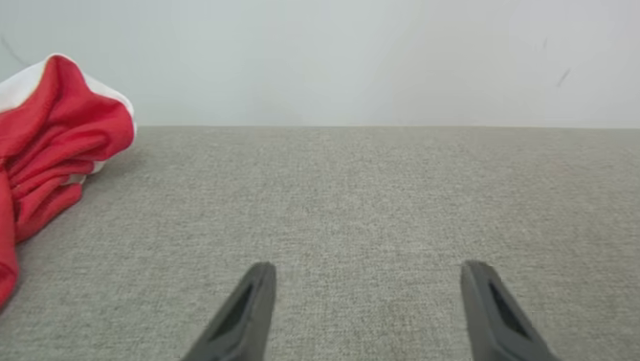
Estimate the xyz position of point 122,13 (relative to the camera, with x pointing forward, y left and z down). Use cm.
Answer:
(46.4, 18.4, -15.5)

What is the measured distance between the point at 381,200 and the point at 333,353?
0.098 meters

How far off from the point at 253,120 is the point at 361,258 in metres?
0.344

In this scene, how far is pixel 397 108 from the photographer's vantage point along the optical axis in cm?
50.3

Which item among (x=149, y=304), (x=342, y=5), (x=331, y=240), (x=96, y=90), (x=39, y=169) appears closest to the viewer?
(x=149, y=304)

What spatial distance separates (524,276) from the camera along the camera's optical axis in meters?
0.175

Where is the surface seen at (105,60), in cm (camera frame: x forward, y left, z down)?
(48.2, 21.0, -11.6)

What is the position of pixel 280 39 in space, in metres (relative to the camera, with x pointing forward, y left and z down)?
(0.474, 0.038, -0.137)

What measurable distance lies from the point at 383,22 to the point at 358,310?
1.206ft

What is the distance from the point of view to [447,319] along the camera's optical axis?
0.157 metres

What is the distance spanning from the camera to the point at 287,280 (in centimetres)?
17.8

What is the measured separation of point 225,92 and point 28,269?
0.330 metres

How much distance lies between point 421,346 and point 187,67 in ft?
1.347

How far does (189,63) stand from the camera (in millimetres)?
484

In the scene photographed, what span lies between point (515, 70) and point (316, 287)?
0.407 m

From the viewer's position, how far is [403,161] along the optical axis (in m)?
0.274

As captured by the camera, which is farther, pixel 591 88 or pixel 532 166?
pixel 591 88

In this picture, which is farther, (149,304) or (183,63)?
(183,63)

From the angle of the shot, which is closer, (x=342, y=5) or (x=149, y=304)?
(x=149, y=304)

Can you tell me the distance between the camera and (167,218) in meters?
0.220

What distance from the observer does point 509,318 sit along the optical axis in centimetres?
8.2

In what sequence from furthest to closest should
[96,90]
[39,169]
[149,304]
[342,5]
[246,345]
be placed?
1. [342,5]
2. [96,90]
3. [39,169]
4. [149,304]
5. [246,345]

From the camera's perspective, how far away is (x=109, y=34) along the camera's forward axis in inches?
18.57
